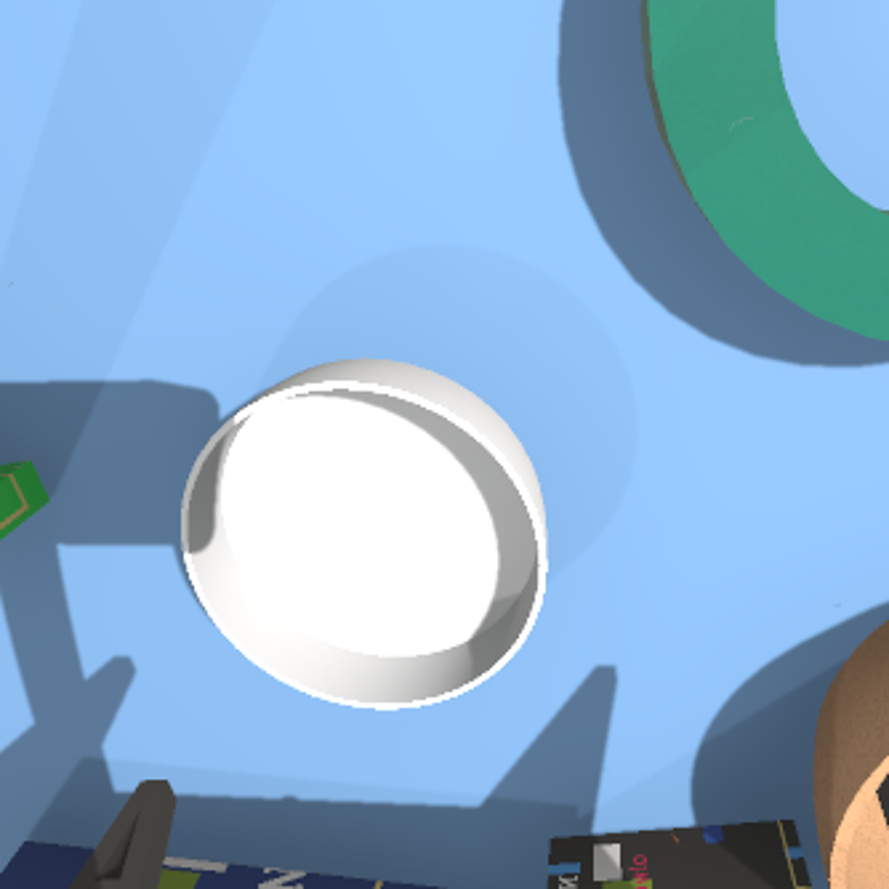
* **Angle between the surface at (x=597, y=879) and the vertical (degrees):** 0
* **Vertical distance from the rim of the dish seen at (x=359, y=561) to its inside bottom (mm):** 18
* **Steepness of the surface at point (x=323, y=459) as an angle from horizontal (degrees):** 0
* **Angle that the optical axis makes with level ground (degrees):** 66
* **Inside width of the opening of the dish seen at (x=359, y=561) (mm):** 78
